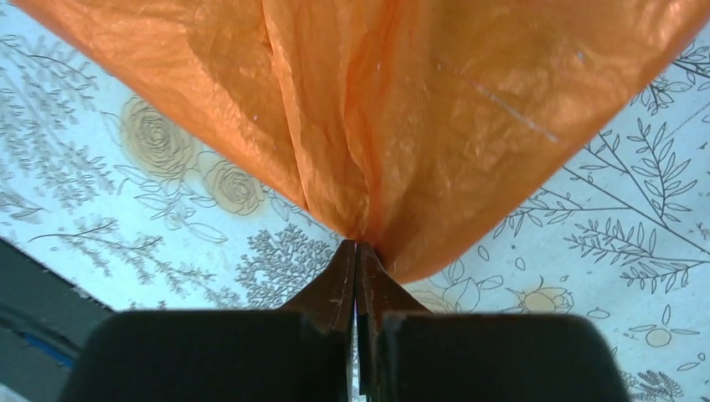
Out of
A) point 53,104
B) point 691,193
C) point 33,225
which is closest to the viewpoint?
point 691,193

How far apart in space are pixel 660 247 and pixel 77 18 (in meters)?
0.232

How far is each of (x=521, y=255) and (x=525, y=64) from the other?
7.4cm

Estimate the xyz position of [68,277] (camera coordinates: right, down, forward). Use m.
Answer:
(-0.166, 0.041, 0.204)

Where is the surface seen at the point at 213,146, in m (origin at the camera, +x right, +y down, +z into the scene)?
(-0.056, -0.023, 0.141)

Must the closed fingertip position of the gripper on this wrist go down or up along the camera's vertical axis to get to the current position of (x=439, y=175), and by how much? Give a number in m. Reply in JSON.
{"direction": "up", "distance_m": 0.029}

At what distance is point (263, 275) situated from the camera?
17.7 centimetres

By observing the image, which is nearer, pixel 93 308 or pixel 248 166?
pixel 248 166

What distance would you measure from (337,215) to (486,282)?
0.235 ft

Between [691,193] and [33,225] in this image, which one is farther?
[33,225]

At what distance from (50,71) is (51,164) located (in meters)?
0.046

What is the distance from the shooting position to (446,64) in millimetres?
126

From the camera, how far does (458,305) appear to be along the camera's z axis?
162 mm

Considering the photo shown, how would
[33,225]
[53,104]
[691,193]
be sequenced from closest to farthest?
1. [691,193]
2. [53,104]
3. [33,225]

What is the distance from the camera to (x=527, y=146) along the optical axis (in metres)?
0.127

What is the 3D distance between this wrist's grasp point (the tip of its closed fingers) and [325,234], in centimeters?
2.0

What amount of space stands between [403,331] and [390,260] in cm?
10.4

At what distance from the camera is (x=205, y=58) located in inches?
5.11

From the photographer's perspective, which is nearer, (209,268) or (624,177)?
(624,177)

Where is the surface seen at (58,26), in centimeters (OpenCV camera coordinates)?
(-11.1, -6.6, 13.3)

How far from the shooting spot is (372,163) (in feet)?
0.446

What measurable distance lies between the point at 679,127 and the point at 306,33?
132 millimetres

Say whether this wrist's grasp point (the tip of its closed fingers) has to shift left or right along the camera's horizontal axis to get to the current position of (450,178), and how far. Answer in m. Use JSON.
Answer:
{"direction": "right", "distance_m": 0.034}

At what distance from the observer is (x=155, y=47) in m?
0.131

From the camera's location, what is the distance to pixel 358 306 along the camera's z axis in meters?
0.086

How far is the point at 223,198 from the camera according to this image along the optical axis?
16.6cm

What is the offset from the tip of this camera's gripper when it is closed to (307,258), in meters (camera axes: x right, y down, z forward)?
(-0.023, 0.006, 0.019)
